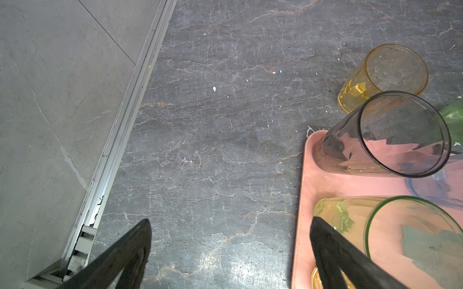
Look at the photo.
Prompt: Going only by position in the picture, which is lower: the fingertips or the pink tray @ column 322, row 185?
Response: the fingertips

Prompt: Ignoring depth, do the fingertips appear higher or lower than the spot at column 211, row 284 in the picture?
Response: higher

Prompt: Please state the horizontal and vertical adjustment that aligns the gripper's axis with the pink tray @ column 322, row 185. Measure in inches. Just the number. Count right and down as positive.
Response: 6.3, 4.2

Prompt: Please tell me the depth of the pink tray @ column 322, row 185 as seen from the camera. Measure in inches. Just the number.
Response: 11.0

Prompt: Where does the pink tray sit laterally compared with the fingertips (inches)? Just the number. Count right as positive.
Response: 6.3

